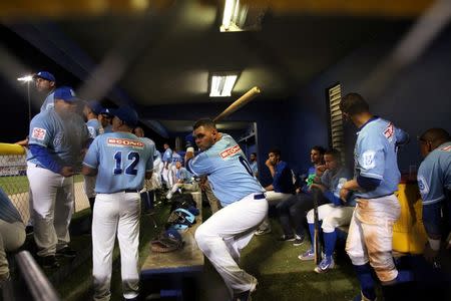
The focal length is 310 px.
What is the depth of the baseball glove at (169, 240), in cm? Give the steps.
Opposite edges: (150, 242), (184, 242)
Actual size ≈ 26.0 cm
Size in the image = 184 − 150 = 34 px
Depth = focal length × actual size ÷ size in the image = 310 × 26.0 ÷ 34 = 237.1 cm
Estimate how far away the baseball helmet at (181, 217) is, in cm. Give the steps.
Opposite edges: (167, 219), (195, 219)
Actual size ≈ 28.9 cm
Size in the image = 195 − 167 = 28 px
Depth = focal length × actual size ÷ size in the image = 310 × 28.9 ÷ 28 = 320.0 cm
